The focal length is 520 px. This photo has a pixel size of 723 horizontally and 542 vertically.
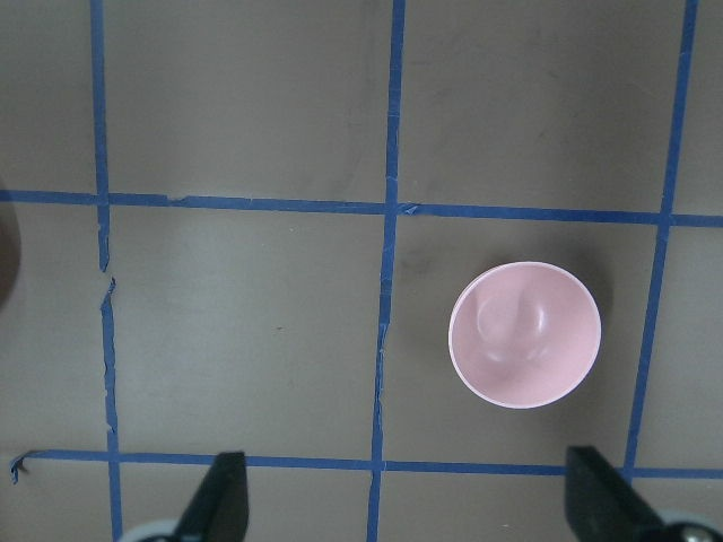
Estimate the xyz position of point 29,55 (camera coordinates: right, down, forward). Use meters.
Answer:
(-0.270, -0.176, 0.422)

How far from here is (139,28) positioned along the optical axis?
1.375ft

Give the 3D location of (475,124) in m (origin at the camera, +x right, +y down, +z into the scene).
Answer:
(0.093, -0.123, 0.435)

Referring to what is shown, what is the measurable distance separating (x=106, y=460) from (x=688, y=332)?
0.55 meters

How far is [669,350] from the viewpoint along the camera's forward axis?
474mm

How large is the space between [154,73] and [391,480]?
413mm

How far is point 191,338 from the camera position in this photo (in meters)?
0.47

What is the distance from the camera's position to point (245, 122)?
0.43 meters

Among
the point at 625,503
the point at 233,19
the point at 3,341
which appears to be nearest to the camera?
the point at 625,503

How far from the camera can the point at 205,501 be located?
0.387ft

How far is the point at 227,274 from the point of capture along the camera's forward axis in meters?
0.46

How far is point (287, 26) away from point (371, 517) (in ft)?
1.46

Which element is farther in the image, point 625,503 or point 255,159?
point 255,159

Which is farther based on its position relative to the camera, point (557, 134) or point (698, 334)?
point (698, 334)

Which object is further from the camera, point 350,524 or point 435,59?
point 350,524

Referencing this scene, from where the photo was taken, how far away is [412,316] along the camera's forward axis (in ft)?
1.53

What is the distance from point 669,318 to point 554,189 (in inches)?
6.30

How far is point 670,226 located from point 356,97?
29.1 cm

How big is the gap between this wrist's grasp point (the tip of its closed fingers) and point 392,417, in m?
0.33

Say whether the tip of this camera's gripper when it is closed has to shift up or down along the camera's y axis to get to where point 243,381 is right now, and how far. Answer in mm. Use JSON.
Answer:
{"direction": "down", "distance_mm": 40}

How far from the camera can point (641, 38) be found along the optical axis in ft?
1.39

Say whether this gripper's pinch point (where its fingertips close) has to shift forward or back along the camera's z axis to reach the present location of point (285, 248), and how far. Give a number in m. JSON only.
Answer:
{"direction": "forward", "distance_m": 0.291}

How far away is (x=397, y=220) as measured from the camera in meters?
0.45

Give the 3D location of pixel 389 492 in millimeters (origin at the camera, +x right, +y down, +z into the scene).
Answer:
(25, 208, 495)

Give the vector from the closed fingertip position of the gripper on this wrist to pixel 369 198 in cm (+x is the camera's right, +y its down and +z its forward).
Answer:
(-0.6, -12.1, 28.5)

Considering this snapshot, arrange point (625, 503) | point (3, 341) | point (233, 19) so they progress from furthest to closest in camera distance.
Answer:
point (3, 341), point (233, 19), point (625, 503)

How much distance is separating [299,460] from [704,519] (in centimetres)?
39.5
